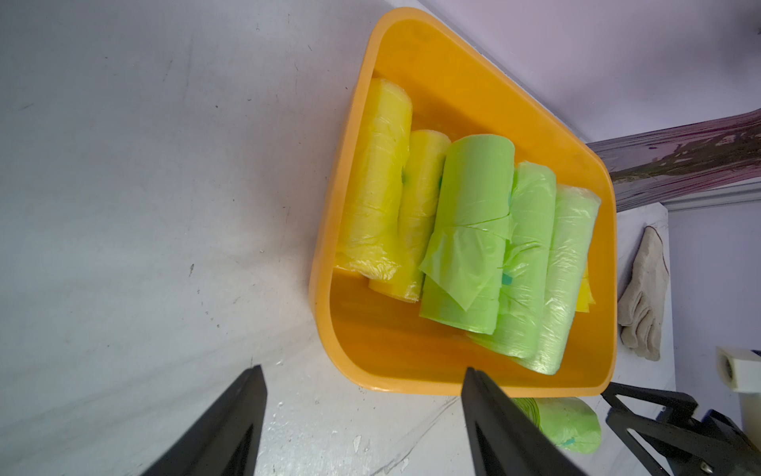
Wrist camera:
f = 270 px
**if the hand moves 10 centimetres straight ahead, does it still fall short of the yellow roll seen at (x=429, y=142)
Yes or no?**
yes

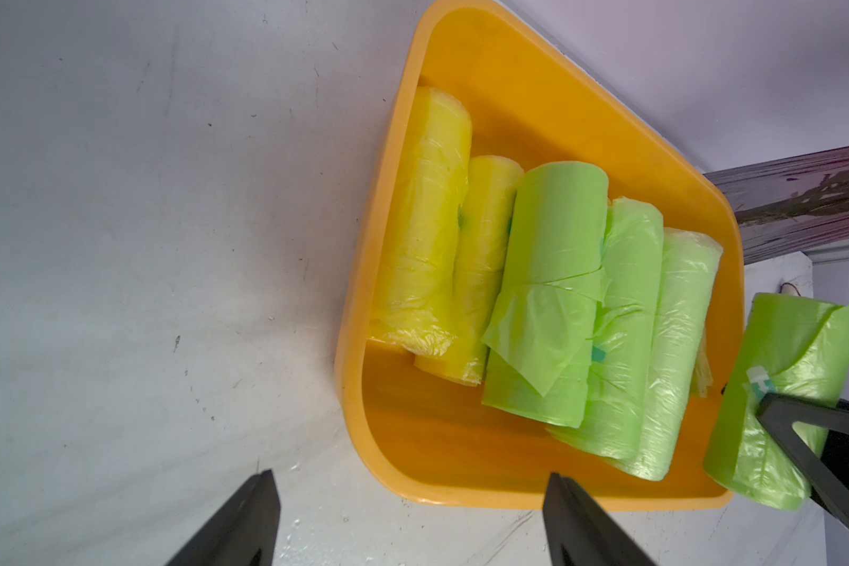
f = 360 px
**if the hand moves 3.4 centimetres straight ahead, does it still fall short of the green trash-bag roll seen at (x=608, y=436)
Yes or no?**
yes

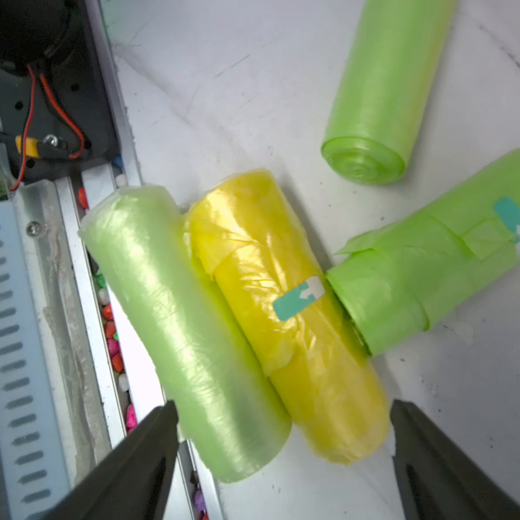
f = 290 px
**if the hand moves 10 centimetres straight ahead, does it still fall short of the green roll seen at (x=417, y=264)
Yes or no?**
no

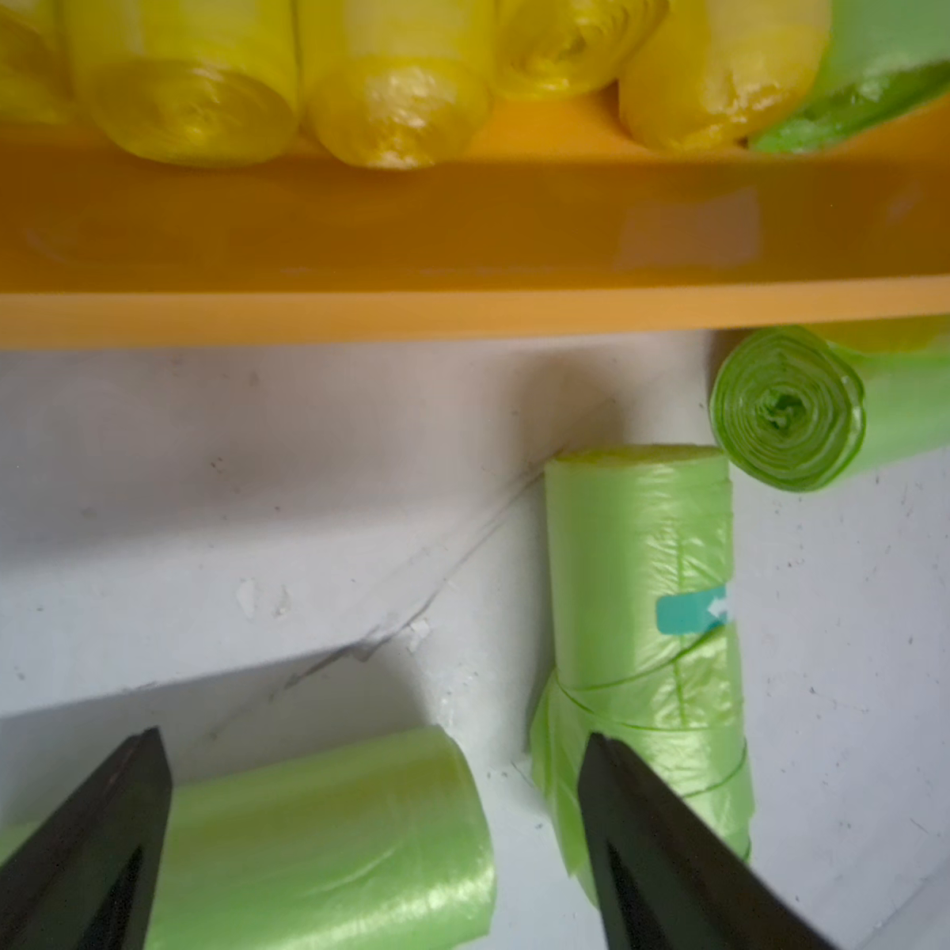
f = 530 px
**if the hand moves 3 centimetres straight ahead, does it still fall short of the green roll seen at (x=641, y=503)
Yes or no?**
yes

